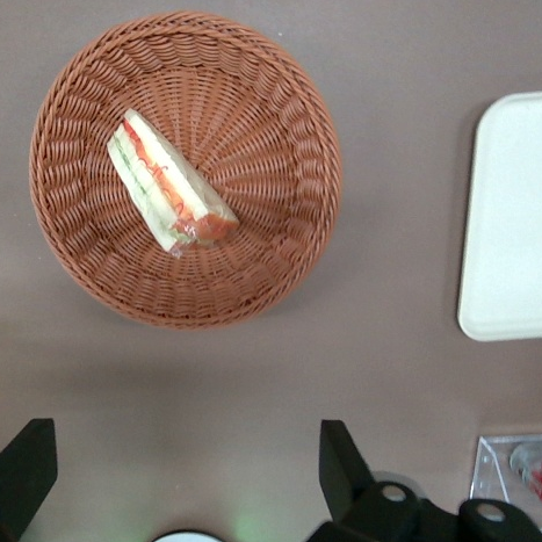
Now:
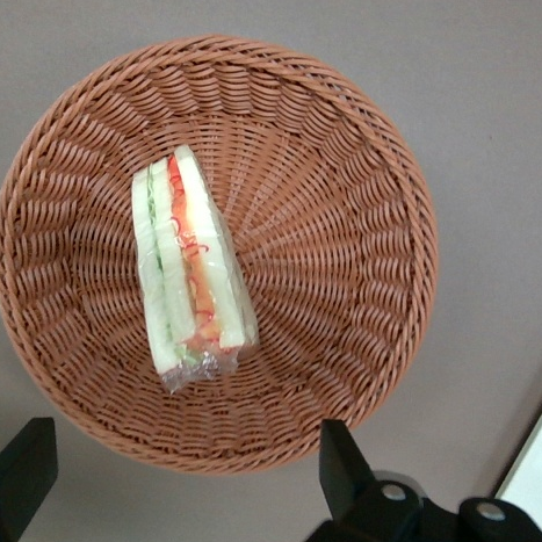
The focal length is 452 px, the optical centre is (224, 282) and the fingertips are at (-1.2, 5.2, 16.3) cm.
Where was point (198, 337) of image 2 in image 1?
[180, 220]
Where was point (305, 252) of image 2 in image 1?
[242, 144]
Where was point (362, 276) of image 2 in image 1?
[291, 143]
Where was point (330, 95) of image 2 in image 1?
[203, 30]
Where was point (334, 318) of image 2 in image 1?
[285, 181]
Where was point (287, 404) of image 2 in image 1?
[278, 254]
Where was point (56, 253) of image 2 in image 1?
[83, 220]
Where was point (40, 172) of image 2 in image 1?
[48, 169]
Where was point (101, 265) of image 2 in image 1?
[115, 215]
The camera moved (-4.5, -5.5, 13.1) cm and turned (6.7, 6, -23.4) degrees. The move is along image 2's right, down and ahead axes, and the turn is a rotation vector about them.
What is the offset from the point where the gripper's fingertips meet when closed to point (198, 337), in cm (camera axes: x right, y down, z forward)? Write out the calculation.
In image 1: (180, 220)
Lens distortion: small
Without the rotation = (180, 220) rotated by (-6.7, -6, 23.4) degrees = (151, 249)
Parallax in y = 249 − 337 = -88 px
Pixels from centre = 249 − 282 = -33 px
Depth = (focal length × move down − pixels from centre × move ahead) / parallax = (452 × (-5.5) − (-33) × 13.1) / (-88) = (-2486 − (-432.3)) / (-88) = -2053.7 / (-88) = 23.3 cm
Right of the camera = (x − centre x) × depth / focal length = (198 − 224) × 23.3 / 452 = -1.3 cm
Down from the camera = (y − centre y) × depth / focal length = (337 − 282) × 23.3 / 452 = 2.8 cm
Offset = (right, down, depth) − fingertips = (-1.3, 2.8, 23.3) − (-1.2, 5.2, 16.3) = (-0.1, -2.4, 7.0) cm
Between the fingers? no
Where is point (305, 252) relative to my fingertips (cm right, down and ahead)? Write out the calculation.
In image 1: (242, 144)
Lens distortion: small
Without the rotation = (242, 144) rotated by (-6.7, -6, 23.4) degrees = (237, 208)
Parallax in x = 237 − 305 = -68 px
Pixels from centre = 237 − 224 = 13 px
Depth = (focal length × move right − pixels from centre × move ahead) / parallax = (452 × (-4.5) − 13 × 13.1) / (-68) = (-2034 − 170.3) / (-68) = -2204.3 / (-68) = 32.4 cm
Right of the camera = (x − centre x) × depth / focal length = (305 − 224) × 32.4 / 452 = 5.8 cm
Down from the camera = (y − centre y) × depth / focal length = (252 − 282) × 32.4 / 452 = -2.2 cm
Offset = (right, down, depth) − fingertips = (5.8, -2.2, 32.4) − (-1.2, 5.2, 16.3) = (7.0, -7.4, 16.1) cm
Between the fingers? no
